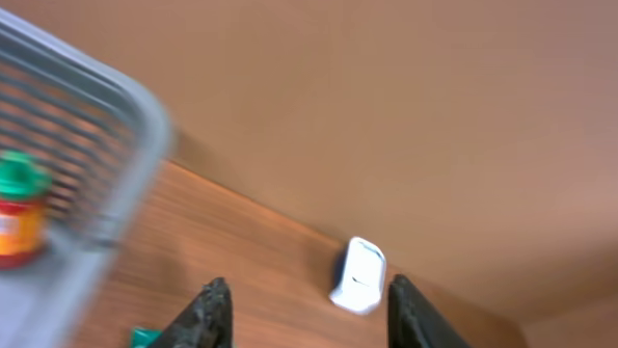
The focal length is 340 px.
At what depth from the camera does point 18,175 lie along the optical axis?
1.028ft

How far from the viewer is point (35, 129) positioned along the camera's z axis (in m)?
0.360

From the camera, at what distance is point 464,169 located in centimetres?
62.8

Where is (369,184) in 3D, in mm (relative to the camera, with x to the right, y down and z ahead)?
(121, 21, 670)

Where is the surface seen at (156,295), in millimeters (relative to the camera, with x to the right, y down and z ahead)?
(-226, 180, 501)

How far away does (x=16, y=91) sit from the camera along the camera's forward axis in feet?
1.091

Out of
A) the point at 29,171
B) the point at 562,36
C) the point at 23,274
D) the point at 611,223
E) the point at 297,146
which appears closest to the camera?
the point at 29,171

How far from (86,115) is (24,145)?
0.092m

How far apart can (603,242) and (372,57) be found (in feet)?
2.350

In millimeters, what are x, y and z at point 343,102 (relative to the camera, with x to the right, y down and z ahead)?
(56, -116, 548)

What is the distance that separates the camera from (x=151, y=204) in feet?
1.922

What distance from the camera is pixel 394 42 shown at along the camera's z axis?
0.474 metres

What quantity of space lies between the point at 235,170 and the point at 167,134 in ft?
1.142

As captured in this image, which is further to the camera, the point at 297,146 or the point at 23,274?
the point at 297,146

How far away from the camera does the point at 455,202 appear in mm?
689

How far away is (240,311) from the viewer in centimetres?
7.8

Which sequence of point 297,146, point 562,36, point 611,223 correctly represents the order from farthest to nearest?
point 611,223, point 297,146, point 562,36

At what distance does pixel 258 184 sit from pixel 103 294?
32.2 cm

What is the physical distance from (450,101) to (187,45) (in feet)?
1.354

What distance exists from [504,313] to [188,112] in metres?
1.042

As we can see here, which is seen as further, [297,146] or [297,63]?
[297,146]

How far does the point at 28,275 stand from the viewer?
0.401m
